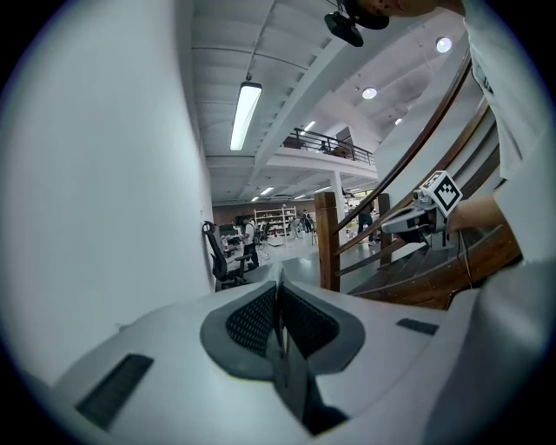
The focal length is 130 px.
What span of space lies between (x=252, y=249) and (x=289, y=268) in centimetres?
121.8

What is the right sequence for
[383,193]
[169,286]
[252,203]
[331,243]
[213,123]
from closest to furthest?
[169,286] < [331,243] < [213,123] < [383,193] < [252,203]

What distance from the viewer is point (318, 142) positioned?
12.900ft

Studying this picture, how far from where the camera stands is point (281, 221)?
615.0cm

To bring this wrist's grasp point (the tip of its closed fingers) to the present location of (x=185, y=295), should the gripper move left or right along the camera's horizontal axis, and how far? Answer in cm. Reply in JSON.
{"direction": "left", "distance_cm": 58.9}

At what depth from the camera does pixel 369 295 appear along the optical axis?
0.909 metres

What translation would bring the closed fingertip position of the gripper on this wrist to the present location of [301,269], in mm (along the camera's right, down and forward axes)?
(490, 959, 2443)

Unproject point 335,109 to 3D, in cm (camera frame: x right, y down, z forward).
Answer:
(228.1, -436.9, 395.4)

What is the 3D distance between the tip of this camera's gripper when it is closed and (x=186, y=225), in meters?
1.126

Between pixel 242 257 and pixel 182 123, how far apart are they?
156.5 cm

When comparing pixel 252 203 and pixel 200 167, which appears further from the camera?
pixel 252 203

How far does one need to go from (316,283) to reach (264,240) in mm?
3949

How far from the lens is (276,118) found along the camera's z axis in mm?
1629

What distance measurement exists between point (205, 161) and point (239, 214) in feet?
12.834

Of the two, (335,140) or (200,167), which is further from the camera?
(335,140)

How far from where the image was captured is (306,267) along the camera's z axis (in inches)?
104.79

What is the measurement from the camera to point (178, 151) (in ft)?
2.511

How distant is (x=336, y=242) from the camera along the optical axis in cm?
119.4

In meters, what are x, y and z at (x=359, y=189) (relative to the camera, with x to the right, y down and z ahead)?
(3.607, -1.387, 5.155)

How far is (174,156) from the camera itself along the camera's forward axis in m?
0.687

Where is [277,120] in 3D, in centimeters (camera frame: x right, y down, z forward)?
(0.1, -143.9, 161.2)

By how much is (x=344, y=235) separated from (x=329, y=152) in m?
2.822

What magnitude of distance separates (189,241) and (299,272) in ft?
6.721

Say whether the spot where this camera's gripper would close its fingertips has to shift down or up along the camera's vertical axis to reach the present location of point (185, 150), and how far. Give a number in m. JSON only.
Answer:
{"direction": "up", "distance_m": 0.677}

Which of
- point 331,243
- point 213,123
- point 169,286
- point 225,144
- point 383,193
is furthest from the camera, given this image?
point 225,144

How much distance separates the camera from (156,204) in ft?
1.577
